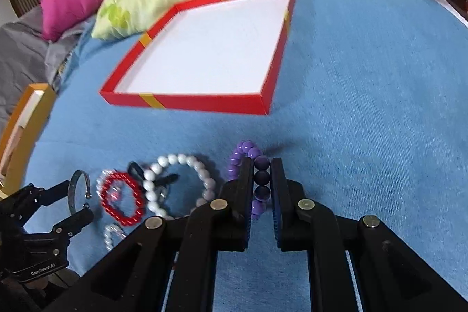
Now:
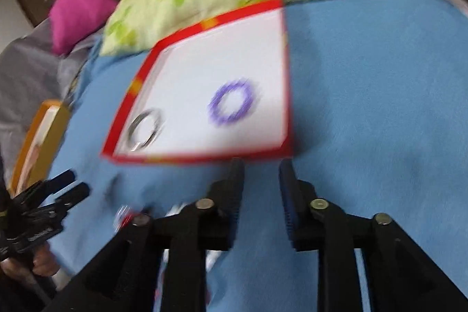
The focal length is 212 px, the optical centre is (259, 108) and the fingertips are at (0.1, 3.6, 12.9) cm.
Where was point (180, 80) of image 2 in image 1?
[175, 52]
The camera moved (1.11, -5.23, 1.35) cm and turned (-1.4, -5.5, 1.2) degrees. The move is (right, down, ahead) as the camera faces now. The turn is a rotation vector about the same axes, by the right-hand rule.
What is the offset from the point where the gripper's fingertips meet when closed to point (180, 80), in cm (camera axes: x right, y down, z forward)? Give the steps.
In image 1: (175, 52)
Lens distortion: too large to triangulate
Depth ≈ 31.3 cm
Right of the camera ≈ -12.2 cm
Down from the camera ≈ -4.3 cm
Offset = (right, down, depth) − fingertips = (-12.2, -4.3, 31.3) − (0.1, 3.6, 12.9) = (-12.3, -7.9, 18.4) cm
Would closing now pinch that exact spot? no
